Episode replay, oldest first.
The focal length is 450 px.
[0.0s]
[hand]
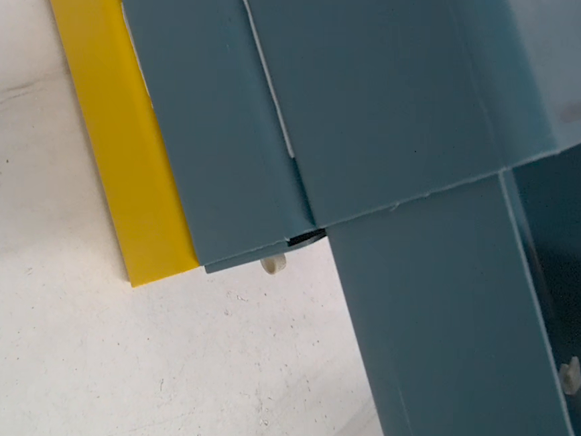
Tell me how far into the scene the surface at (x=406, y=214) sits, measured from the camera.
15.7 cm
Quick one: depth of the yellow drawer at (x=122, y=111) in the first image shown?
23.4 cm
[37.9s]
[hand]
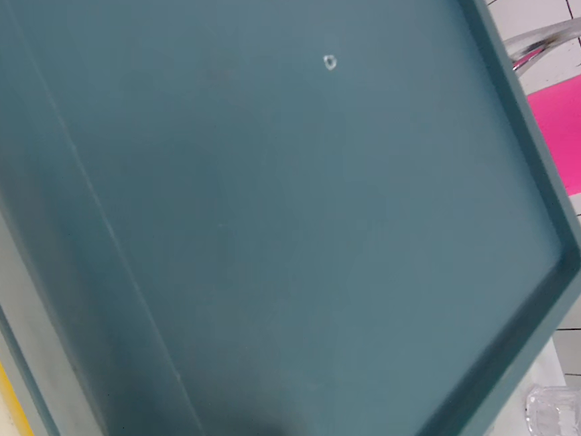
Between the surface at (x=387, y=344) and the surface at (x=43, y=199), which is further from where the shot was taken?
The surface at (x=387, y=344)
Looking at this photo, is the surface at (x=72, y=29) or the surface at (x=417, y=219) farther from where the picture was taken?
The surface at (x=417, y=219)
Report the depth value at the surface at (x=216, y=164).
10.2 cm
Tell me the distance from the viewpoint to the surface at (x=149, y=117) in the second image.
9.2 cm
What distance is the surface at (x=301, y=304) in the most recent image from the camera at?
11.0 cm
